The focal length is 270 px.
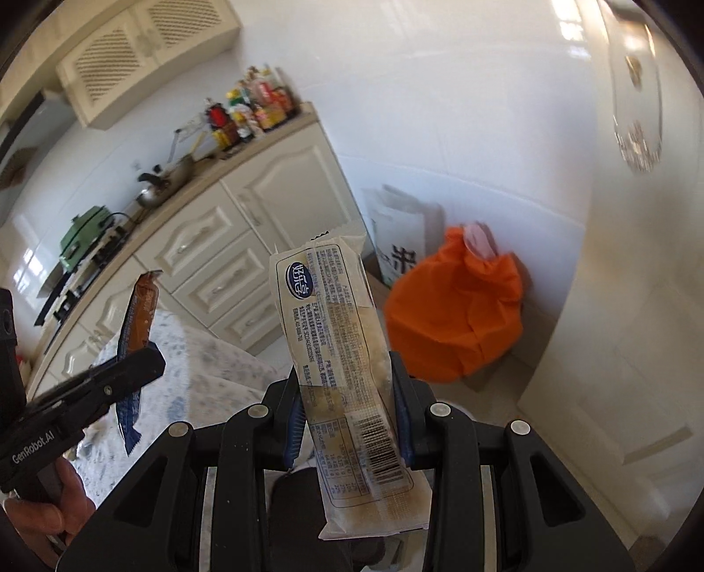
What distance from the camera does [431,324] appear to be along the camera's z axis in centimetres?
60.2

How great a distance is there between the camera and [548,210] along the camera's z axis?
38.1 cm

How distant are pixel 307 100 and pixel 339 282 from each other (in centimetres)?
97.2

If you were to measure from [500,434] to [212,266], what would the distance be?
100.3 centimetres

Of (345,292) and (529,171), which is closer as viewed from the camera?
(345,292)

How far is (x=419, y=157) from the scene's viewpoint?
0.601m

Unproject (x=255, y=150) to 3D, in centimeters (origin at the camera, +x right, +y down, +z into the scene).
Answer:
(-30.0, -46.2, 79.2)

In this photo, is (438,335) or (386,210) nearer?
(438,335)

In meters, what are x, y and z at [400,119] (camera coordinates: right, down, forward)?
(0.132, -0.403, 0.550)

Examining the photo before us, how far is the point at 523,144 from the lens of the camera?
0.338 m

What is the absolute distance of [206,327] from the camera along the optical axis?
3.299 ft

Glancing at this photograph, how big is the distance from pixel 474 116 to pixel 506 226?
9.72 inches

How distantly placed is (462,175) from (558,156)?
9.68 inches

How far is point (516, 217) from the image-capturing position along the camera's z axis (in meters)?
0.465

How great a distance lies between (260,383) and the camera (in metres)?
0.477

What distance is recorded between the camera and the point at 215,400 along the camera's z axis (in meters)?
0.278

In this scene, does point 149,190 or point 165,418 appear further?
point 149,190

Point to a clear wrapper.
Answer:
(339, 352)
